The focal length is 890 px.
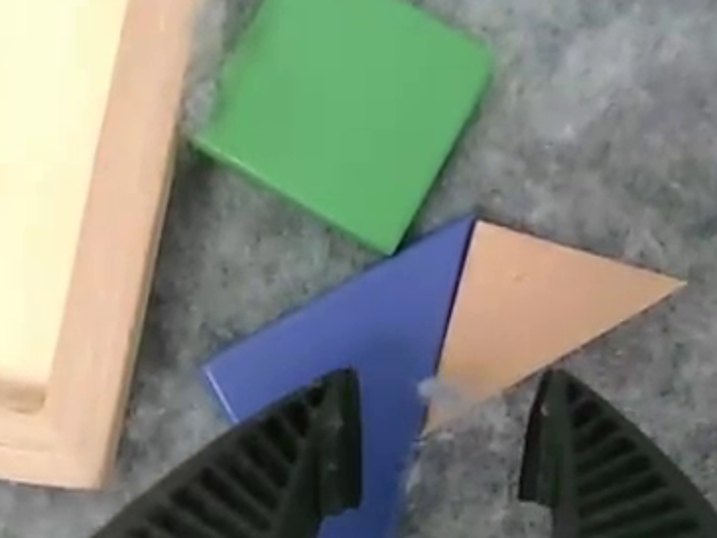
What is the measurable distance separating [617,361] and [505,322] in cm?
2.3

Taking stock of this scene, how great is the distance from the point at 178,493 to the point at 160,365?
1.67 inches

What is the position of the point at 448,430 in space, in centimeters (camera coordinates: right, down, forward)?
(1.4, 2.5, 13.8)

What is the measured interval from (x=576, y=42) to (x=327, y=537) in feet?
0.29

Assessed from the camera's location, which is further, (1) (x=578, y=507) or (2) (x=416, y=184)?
(2) (x=416, y=184)

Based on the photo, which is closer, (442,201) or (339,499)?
(339,499)

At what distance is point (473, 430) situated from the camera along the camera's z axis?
0.14m

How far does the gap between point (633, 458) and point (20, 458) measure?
0.279ft

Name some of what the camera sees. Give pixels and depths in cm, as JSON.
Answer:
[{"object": "green square", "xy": [341, 95], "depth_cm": 13.7}, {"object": "tan triangle", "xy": [542, 304], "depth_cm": 13.8}]

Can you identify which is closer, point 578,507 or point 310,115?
point 578,507

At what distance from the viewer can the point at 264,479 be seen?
0.343ft

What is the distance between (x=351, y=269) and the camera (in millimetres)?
143

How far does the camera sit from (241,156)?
13.5cm

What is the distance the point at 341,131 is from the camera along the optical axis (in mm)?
137

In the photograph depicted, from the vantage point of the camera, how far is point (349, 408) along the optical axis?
0.12 m

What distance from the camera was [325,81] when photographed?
13.7 centimetres

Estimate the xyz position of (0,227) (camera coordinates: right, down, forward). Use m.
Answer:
(-0.053, -0.006, 0.138)

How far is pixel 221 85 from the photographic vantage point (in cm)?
13.6
